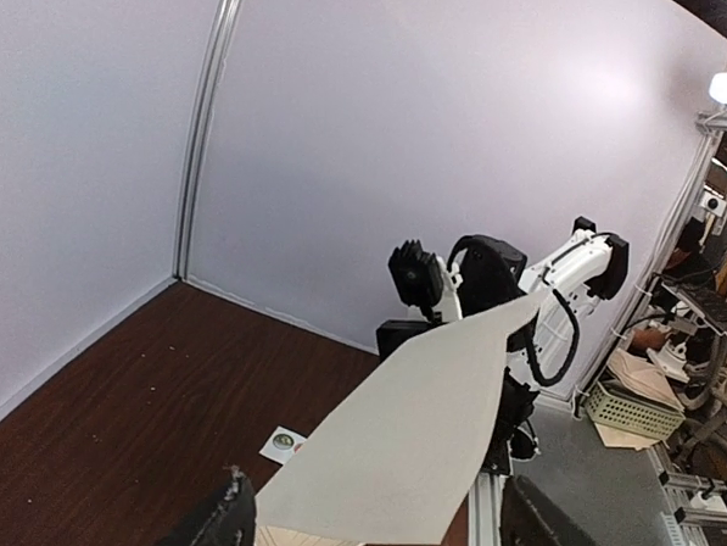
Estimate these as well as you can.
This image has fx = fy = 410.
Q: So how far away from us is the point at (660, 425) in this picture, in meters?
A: About 0.78 m.
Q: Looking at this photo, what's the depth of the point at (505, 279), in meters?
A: That's 0.39 m.
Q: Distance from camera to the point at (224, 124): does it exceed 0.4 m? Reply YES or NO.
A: YES
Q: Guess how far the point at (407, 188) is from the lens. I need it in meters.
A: 0.79 m or so.
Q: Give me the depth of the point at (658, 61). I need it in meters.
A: Its depth is about 0.59 m.
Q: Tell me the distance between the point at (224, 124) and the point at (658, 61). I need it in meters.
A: That's roughly 0.91 m.
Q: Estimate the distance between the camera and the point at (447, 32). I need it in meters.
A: That's 0.67 m.
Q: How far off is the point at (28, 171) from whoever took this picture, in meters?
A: That's 0.42 m.
